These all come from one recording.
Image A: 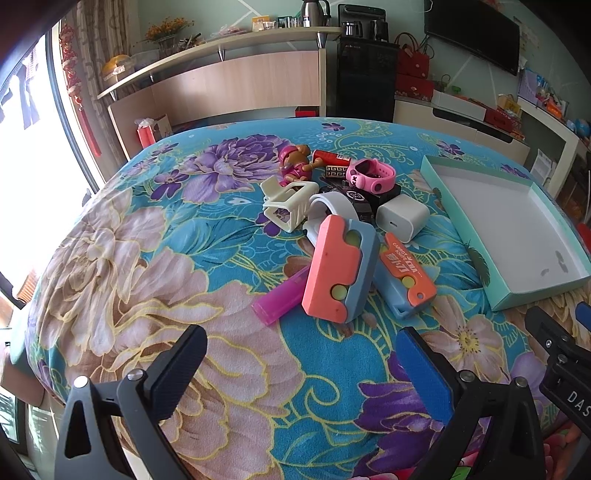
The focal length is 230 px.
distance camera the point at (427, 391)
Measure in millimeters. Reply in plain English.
Roughly 69 millimetres from the viewpoint.
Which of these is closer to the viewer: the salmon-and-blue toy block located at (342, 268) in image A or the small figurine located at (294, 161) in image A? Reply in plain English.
The salmon-and-blue toy block, it seems.
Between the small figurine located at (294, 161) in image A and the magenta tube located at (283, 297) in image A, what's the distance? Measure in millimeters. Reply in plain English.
It's about 177 millimetres.
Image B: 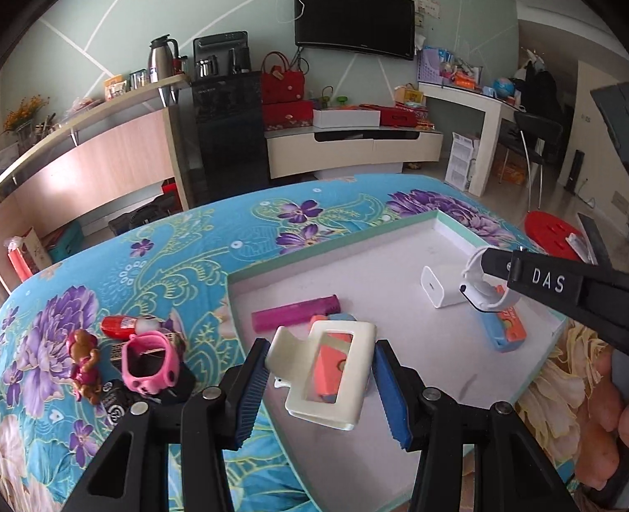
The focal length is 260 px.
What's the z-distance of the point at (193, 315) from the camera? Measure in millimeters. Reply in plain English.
I'd estimate 234 millimetres.
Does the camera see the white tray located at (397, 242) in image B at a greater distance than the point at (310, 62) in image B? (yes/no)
no
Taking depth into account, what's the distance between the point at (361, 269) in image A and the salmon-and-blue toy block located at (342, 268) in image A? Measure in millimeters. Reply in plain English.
About 13 millimetres apart.
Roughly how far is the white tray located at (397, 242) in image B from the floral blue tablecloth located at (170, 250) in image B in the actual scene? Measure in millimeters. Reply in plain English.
It comes to 304 millimetres.
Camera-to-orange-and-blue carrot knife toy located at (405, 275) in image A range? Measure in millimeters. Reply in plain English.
I'd estimate 157 millimetres.
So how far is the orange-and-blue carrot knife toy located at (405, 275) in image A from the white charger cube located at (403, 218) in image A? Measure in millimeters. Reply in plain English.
Around 62 millimetres, point to point.
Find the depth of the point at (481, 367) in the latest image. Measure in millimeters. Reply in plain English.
Roughly 171 millimetres.
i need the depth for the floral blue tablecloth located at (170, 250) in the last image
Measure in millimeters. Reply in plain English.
309 millimetres, roughly.
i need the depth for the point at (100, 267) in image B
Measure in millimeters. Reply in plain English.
I'd say 292 millimetres.
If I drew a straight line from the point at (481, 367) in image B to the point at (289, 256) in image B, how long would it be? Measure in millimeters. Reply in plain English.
They're about 215 millimetres apart.
